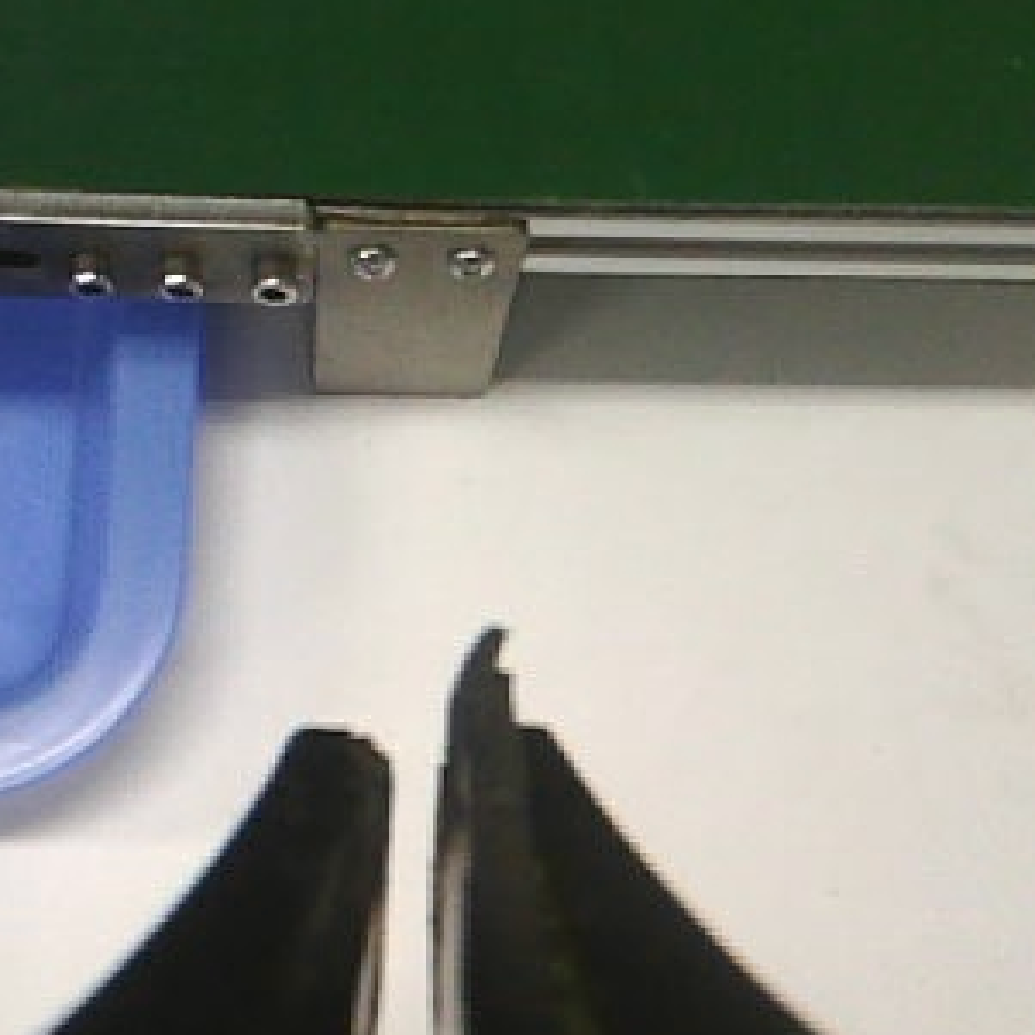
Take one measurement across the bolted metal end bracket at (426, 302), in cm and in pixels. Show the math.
True size ≈ 3.3 cm
Edge pixels: (318, 302), (510, 302)
Size in pixels = 510 − 318 = 192 px
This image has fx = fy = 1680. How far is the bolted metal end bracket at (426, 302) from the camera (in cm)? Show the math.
Depth = focal length × true size / size in pixels = 1680 × 3.3 / 192 = 28.9 cm
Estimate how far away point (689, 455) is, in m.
0.33
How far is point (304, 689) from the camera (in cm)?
30.6
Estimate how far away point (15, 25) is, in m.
0.27
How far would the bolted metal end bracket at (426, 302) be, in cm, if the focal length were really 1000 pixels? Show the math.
Depth = focal length × true size / size in pixels = 1000 × 3.3 / 192 = 17.2 cm
